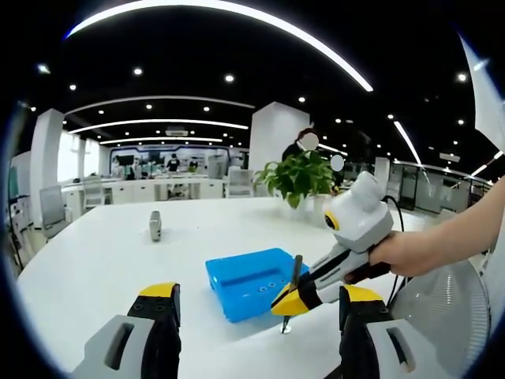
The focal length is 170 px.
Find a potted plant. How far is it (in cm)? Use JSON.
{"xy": [304, 175], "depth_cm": 69.0}
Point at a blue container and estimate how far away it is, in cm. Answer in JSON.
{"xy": [248, 280], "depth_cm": 31.2}
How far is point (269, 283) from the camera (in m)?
0.309
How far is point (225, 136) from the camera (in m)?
4.849
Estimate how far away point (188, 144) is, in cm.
461.1
